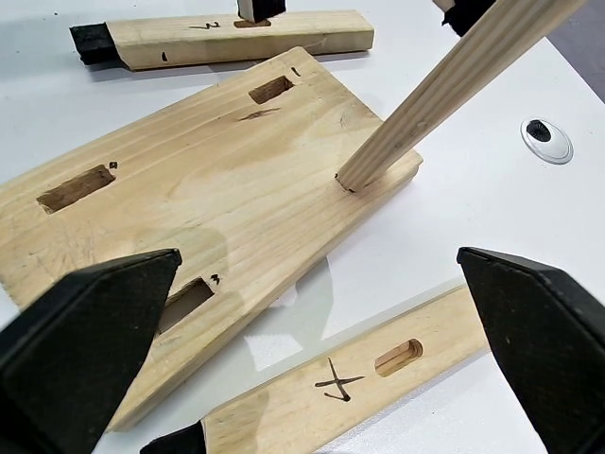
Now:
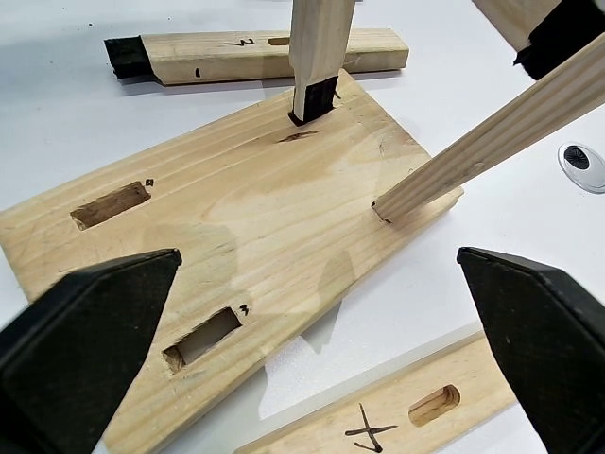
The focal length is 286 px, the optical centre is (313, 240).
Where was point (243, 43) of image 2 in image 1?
[209, 26]
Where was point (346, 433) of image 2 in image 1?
[316, 385]
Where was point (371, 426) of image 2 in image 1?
[339, 377]
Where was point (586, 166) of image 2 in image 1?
[548, 139]
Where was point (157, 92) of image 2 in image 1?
[125, 77]
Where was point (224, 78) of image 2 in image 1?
[192, 61]
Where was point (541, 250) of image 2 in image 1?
[503, 217]
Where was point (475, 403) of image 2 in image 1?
[437, 354]
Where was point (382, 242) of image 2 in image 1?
[346, 210]
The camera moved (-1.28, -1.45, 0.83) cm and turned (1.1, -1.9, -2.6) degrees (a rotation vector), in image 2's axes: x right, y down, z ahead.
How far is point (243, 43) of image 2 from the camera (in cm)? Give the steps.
Same point in image 1: (209, 26)
Lens distortion: small
Without the rotation = (209, 26) rotated by (-1.1, 1.9, 2.6) degrees = (230, 33)
Shift in x = 230 - 243 = -13 px
Pixels from centre = 230 - 313 = -83 px
Depth = (focal length · move right - pixels from centre · move ahead) / shift = (286 · (-1.28) - (-83) · 0.83) / (-13) = (-366.08 - (-68.89)) / (-13) = -297.19 / (-13) = 22.9 cm
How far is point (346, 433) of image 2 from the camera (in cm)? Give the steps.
Same point in image 1: (316, 385)
Lens distortion: small
Without the rotation = (316, 385) rotated by (-1.1, 1.9, 2.6) degrees = (319, 392)
Shift in y = 392 - 433 = -41 px
Pixels from centre = 392 - 240 = 152 px
Depth = (focal length · move down - pixels from centre · move ahead) / shift = (286 · (-1.45) - 152 · 0.83) / (-41) = (-414.7 - 126.16) / (-41) = -540.86 / (-41) = 13.2 cm
